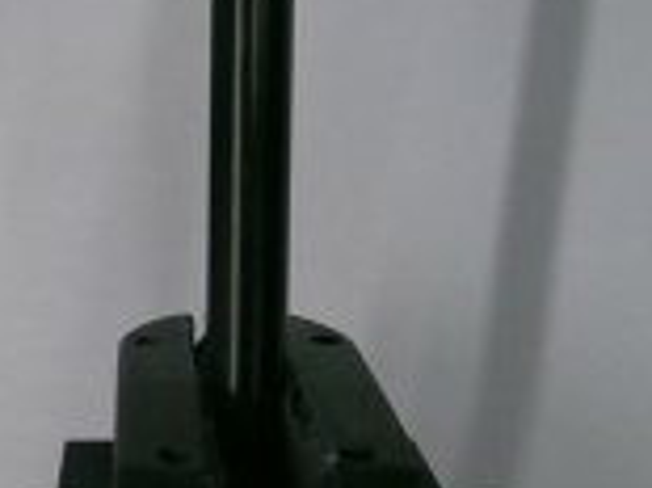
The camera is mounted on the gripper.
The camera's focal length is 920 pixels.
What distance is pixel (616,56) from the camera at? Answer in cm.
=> 14.2 centimetres
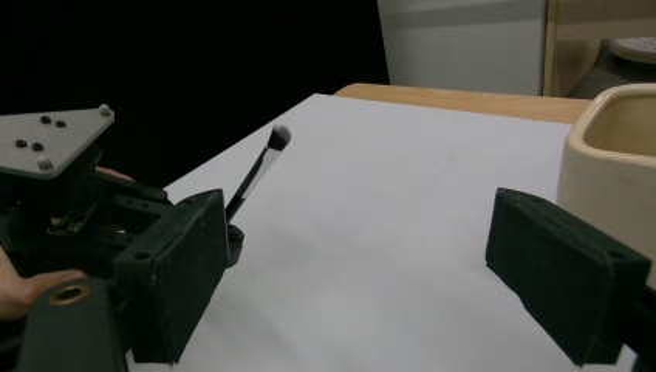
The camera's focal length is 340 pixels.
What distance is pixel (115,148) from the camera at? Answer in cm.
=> 113.0 centimetres
